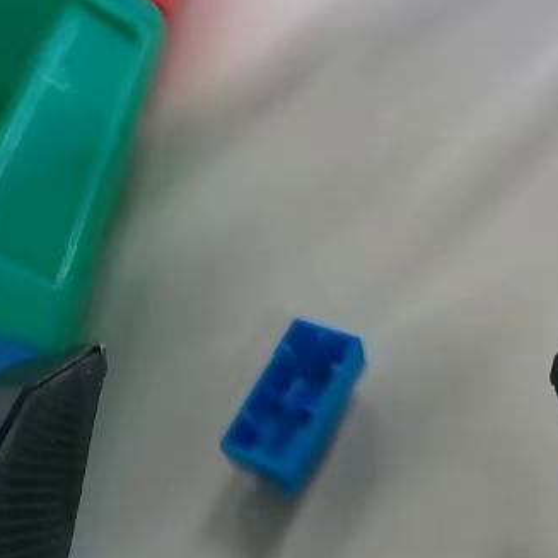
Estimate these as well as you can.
What's the depth to the small blue block?
It's 0.140 m away.
Need to know how long the small blue block is before moving on.
Somewhere around 0.035 m.
Could you tell me the width of the small blue block?
The small blue block: about 0.019 m.
